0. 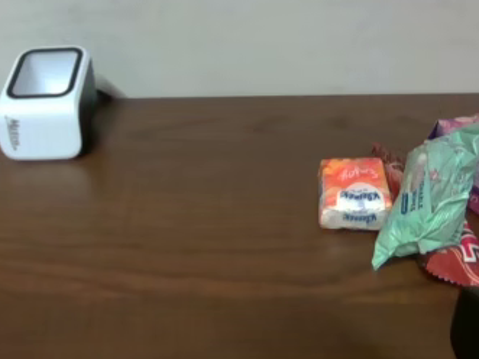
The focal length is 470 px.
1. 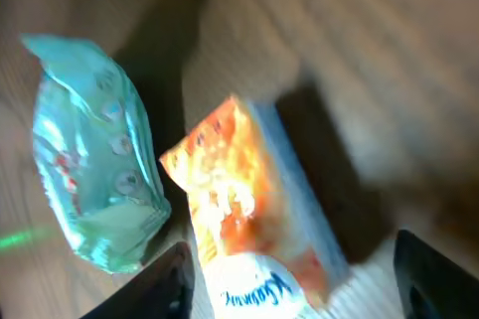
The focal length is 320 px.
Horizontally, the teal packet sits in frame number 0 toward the right.
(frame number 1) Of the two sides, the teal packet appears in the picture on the left.
